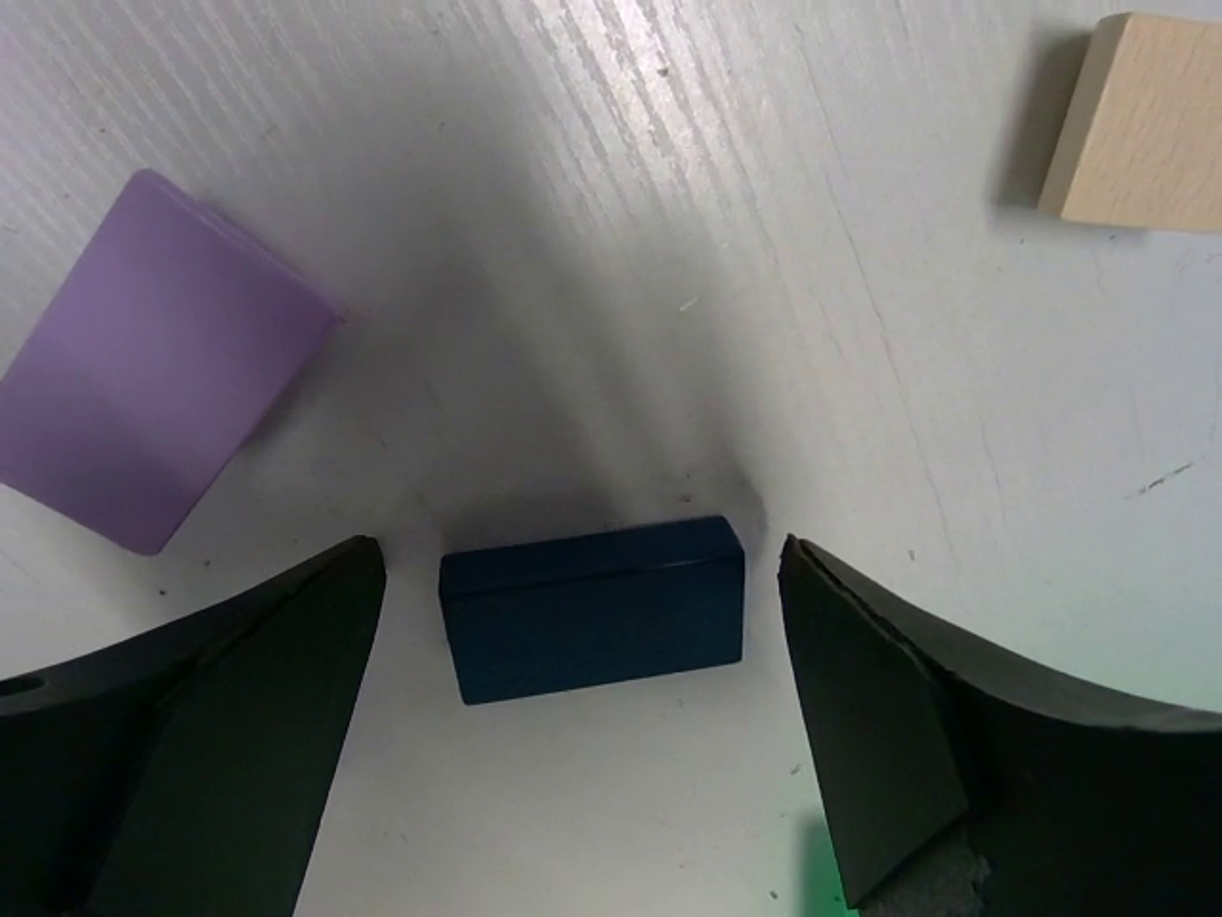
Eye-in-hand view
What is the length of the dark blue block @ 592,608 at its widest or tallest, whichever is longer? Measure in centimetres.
About 5.8 cm, I think.

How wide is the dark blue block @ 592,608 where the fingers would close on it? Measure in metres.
My estimate is 0.030 m.

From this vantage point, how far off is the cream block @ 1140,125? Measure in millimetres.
About 115 mm from the camera.

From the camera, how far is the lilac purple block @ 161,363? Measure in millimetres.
103 mm, roughly.

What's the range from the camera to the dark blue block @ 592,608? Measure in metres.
Roughly 0.145 m from the viewpoint.

